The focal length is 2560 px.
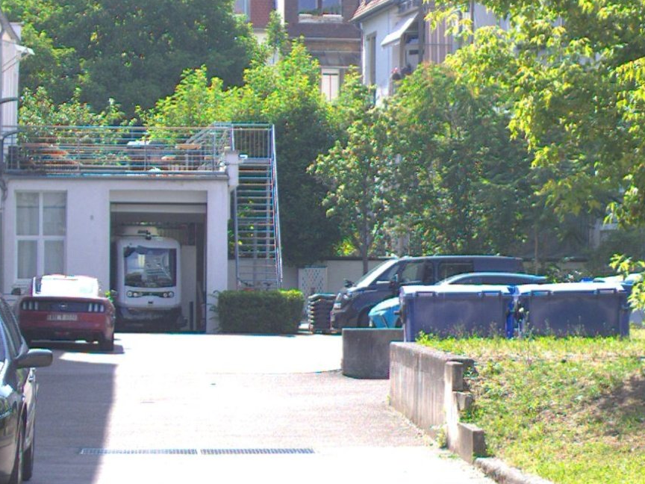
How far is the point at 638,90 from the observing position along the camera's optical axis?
76.3 ft

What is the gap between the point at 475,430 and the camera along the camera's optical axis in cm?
2253

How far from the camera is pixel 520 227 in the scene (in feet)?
232

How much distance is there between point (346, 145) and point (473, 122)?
12.8 ft

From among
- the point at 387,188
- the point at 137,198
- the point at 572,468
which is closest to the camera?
the point at 572,468

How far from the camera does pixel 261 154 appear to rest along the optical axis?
64.6 metres

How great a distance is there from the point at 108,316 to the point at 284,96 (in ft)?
99.2

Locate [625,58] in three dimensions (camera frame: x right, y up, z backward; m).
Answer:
(2.95, 1.77, -24.89)

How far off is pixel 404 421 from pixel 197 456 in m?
4.40

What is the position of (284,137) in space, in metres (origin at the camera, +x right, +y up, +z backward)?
(-1.13, 3.08, -75.65)

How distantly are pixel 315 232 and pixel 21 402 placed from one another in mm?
59735

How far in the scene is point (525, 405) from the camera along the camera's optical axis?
21930 millimetres

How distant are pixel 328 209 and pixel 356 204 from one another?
4485 mm

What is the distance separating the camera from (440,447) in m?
22.8

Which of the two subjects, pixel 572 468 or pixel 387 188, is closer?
pixel 572 468

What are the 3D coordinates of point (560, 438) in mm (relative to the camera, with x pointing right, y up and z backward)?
(1941, -1586, -20857)

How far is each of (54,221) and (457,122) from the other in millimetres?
12899

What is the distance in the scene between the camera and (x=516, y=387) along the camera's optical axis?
22190 mm

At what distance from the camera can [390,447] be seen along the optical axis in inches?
898

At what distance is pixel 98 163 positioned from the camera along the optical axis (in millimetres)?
75486

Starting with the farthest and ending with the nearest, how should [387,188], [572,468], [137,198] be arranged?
1. [387,188]
2. [137,198]
3. [572,468]
